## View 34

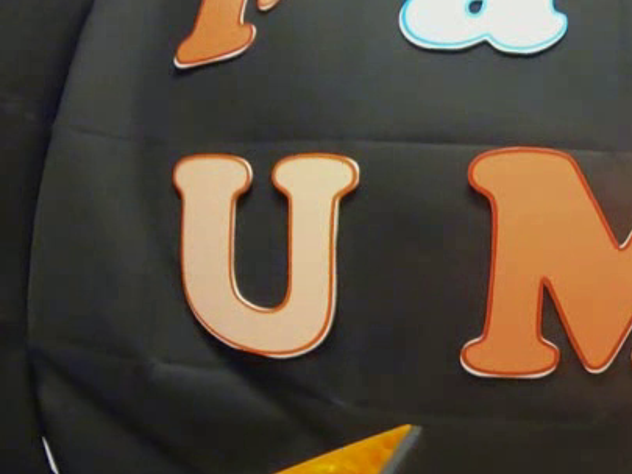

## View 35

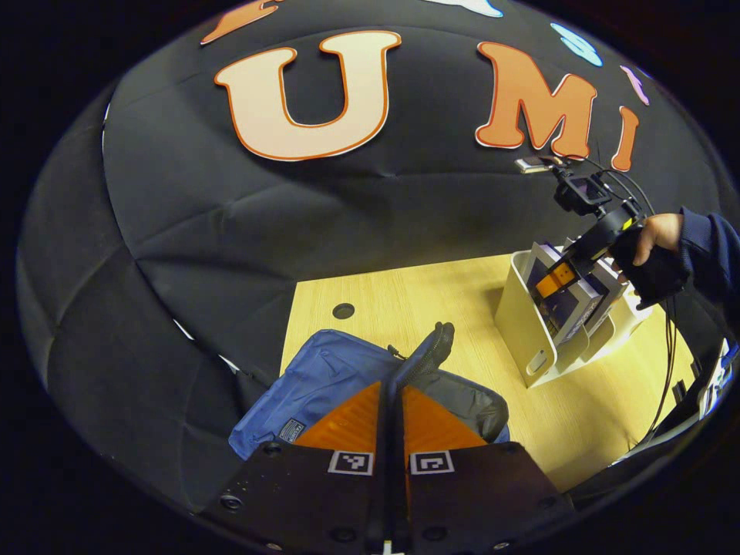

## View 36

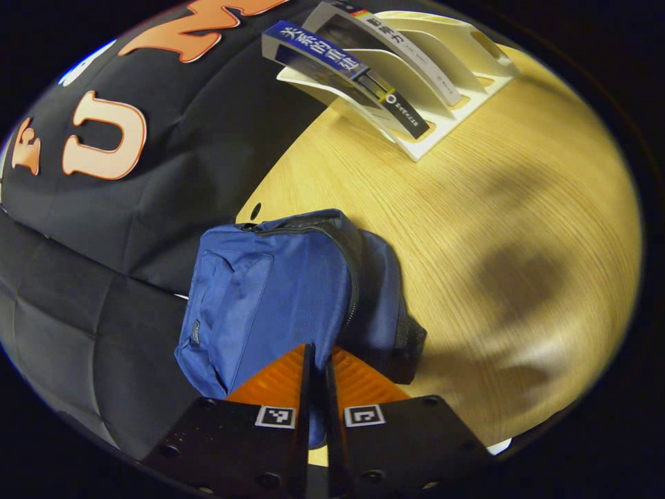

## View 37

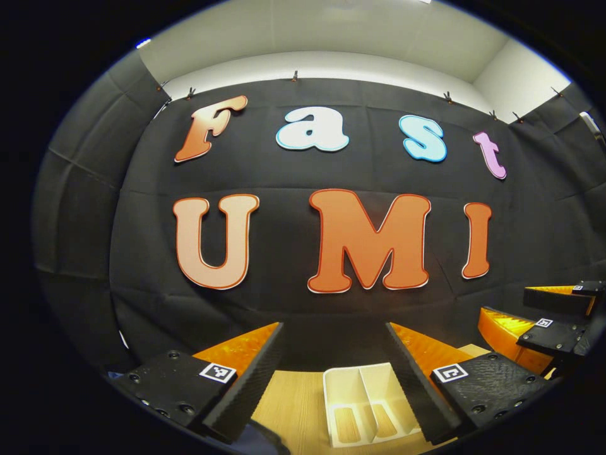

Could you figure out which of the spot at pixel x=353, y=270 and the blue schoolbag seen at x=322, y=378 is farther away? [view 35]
The farther one is the spot at pixel x=353, y=270.
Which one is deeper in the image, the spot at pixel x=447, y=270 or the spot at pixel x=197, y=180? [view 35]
Farther: the spot at pixel x=447, y=270
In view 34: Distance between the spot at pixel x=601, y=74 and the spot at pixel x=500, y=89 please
The distance is about 14.0 centimeters.
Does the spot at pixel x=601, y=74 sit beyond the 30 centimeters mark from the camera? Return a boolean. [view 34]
True
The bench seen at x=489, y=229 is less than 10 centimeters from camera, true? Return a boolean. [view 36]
False
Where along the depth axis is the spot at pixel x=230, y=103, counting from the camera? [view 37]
Close to 63.9 centimeters.
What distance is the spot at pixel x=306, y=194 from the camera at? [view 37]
Roughly 57.8 centimeters from the viewpoint.
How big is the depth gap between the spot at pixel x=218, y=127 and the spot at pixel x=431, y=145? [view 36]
Close to 22.3 centimeters.
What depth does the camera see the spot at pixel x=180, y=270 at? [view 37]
The spot at pixel x=180, y=270 sits about 61.0 centimeters away.
